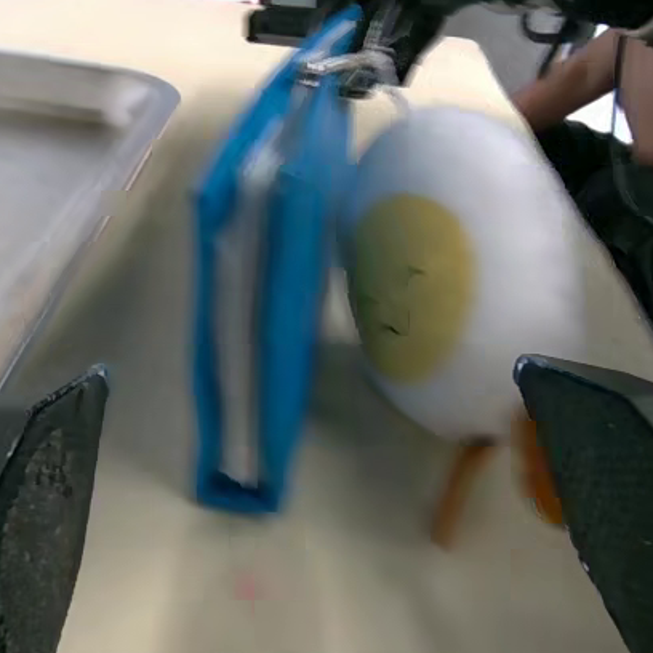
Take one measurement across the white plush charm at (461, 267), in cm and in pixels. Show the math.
Actual span ≈ 8.5 cm
Edges: (449, 108), (475, 436)
Span in the image = √((475 - 449)² + (436 - 108)²) = 329 px
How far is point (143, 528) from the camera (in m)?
0.14
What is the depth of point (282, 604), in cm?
13.0
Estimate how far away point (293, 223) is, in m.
0.12
